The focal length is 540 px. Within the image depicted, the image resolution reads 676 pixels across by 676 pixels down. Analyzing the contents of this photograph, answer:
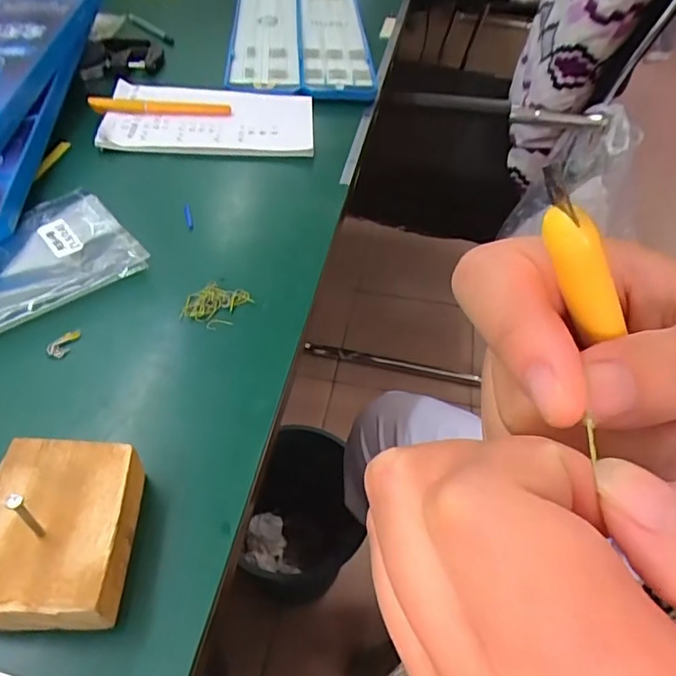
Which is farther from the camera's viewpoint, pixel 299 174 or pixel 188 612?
pixel 299 174

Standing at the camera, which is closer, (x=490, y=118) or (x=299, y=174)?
(x=299, y=174)

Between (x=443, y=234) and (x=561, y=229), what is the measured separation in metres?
0.789

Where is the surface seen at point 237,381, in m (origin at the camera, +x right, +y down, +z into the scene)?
(-0.068, 0.030, 0.363)

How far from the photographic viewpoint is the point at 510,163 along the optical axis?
834mm

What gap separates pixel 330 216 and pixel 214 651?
2.302 feet

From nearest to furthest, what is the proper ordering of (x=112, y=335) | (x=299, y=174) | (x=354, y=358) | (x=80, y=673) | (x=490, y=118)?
(x=80, y=673) < (x=112, y=335) < (x=299, y=174) < (x=490, y=118) < (x=354, y=358)

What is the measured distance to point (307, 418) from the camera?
1.141 metres

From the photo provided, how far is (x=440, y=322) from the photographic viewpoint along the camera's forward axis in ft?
4.213

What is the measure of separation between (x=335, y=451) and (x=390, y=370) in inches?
14.13

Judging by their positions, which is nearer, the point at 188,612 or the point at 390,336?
the point at 188,612

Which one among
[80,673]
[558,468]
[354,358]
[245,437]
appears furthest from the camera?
[354,358]

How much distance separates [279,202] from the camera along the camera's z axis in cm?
49.6

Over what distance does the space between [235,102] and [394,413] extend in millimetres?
366

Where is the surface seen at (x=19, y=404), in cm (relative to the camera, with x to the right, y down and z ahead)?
(-20.4, 4.3, 34.2)

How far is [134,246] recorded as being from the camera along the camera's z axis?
41.0cm

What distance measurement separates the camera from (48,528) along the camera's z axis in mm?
257

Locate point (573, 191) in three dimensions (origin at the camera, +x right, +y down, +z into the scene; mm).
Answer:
(332, -208, 757)

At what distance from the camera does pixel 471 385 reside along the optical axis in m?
1.143

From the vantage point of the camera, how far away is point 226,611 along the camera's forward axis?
33.41 inches

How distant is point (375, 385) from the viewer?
114.2 cm

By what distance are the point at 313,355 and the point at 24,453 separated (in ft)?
2.928
